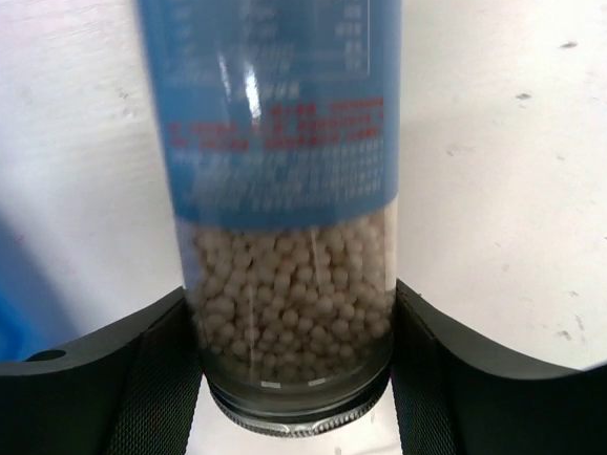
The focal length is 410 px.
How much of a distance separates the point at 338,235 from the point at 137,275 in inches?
4.48

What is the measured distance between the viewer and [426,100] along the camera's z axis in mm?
152

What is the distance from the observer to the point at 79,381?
0.211 ft

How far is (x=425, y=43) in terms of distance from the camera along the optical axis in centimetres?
14.1

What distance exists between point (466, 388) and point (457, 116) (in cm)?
11.9

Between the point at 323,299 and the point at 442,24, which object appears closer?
the point at 323,299

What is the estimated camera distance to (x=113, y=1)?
121mm

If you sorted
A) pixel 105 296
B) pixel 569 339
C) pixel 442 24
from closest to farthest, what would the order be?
pixel 442 24 < pixel 105 296 < pixel 569 339

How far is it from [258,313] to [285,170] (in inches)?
1.37

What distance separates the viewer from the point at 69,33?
4.88 inches

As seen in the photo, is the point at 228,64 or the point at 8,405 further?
the point at 228,64

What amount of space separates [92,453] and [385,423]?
0.257 m

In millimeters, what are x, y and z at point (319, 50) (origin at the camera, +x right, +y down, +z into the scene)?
(4, -38, 88)

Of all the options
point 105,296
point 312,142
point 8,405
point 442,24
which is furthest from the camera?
point 105,296

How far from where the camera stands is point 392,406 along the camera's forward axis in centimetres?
27.4

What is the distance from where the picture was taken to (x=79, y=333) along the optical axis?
0.632 feet

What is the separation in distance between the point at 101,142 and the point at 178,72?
0.225ft

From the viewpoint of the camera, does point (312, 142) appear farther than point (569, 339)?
No

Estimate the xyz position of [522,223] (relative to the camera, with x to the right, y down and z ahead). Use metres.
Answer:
(0.107, -0.002, 0.196)

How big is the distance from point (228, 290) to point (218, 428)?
0.196m

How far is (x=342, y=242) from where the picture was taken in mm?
101

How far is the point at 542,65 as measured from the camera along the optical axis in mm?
151

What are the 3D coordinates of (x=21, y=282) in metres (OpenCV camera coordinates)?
(-0.117, 0.023, 0.172)
